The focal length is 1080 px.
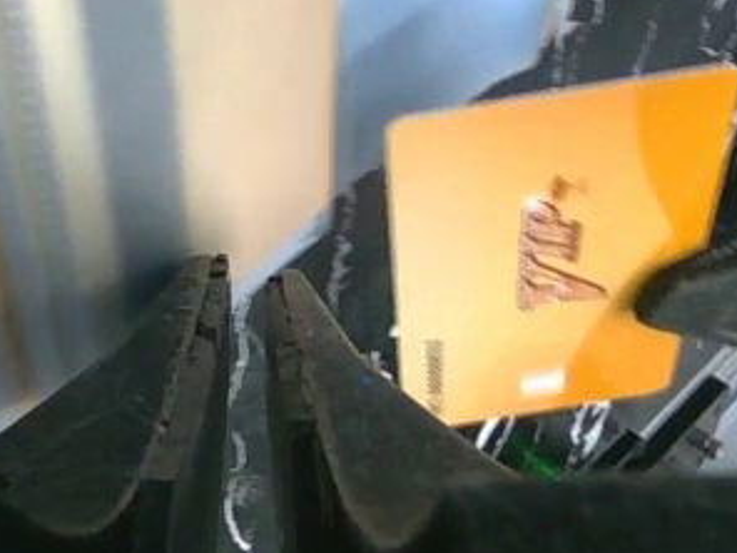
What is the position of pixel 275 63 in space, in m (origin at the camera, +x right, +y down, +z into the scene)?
(-0.012, -0.028, 0.140)

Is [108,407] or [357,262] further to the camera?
[357,262]

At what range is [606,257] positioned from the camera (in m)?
0.192

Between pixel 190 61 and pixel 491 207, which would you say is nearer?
pixel 190 61

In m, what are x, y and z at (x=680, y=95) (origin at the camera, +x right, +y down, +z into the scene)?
(0.047, -0.028, 0.167)

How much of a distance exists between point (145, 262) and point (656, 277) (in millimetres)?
98

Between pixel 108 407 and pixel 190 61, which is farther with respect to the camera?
pixel 190 61

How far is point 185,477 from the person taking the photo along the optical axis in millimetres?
83

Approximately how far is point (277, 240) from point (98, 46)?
0.054 meters

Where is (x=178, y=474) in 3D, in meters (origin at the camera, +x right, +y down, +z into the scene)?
(-0.014, 0.015, 0.081)

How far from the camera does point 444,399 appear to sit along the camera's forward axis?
210mm

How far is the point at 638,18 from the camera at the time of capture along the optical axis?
267 millimetres

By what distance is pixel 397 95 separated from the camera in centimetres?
18.6

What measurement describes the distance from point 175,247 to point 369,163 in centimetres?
5.6

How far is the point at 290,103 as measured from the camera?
147 millimetres

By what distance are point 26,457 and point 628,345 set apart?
14.8cm

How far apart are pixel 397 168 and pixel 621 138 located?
36mm

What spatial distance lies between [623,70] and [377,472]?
0.713 feet

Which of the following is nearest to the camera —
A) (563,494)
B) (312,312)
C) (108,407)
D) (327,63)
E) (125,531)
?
(563,494)

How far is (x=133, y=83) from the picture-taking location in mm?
121

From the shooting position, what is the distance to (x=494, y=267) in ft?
0.617

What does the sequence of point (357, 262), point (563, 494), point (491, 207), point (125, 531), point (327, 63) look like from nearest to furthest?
point (563, 494) → point (125, 531) → point (327, 63) → point (491, 207) → point (357, 262)

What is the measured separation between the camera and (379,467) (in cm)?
8.2
